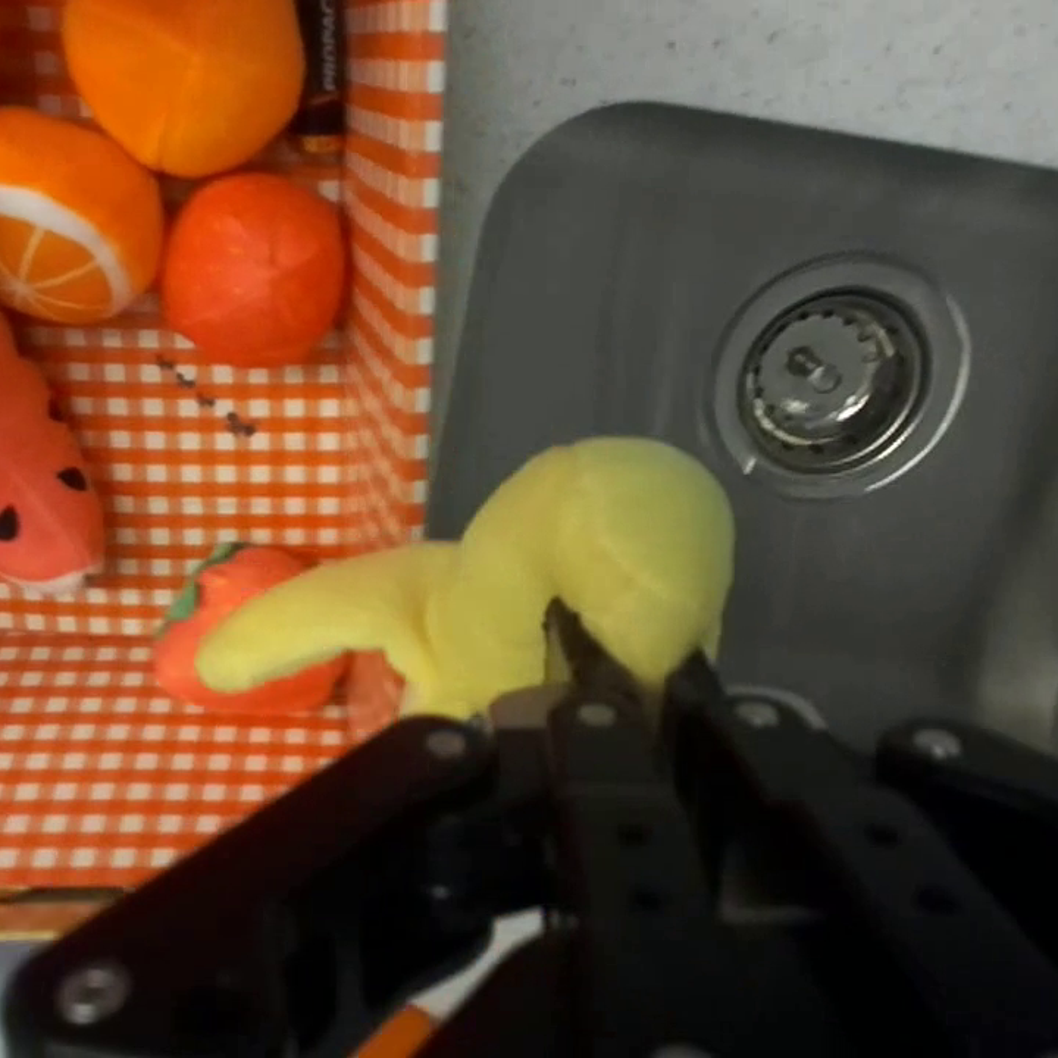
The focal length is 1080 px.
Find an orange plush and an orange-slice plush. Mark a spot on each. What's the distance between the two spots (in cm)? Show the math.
Orange plush: at (187, 68), depth ≈ 24.5 cm
Orange-slice plush: at (49, 196), depth ≈ 25.5 cm
Gap across the image ≈ 4.3 cm
Depth gap = 25.5 - 24.5 = 1.0 cm
Total distance = √(gap across the image² + depth gap²) = √(4.3² + 1.0²) = 4.4 cm
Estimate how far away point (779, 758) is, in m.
0.118
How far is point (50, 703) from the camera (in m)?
0.338
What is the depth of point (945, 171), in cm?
30.5
